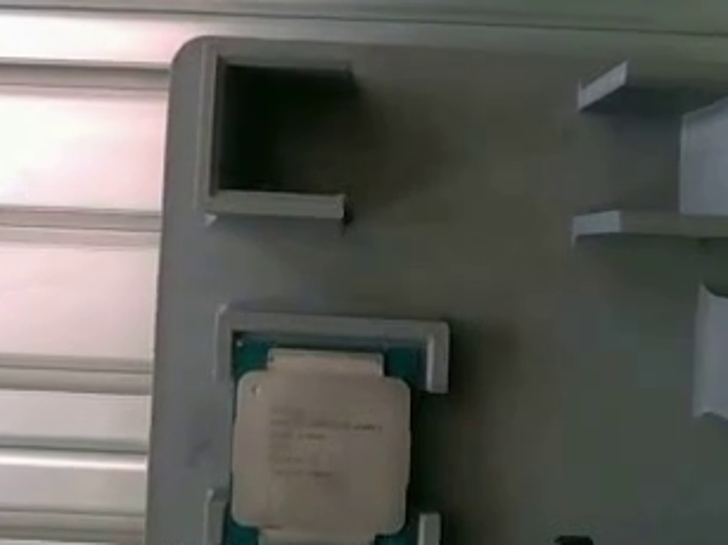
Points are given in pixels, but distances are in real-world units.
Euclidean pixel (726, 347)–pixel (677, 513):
4.8 cm
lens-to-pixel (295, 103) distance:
24.3 cm
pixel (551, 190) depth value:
24.7 cm
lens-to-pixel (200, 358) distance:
24.4 cm
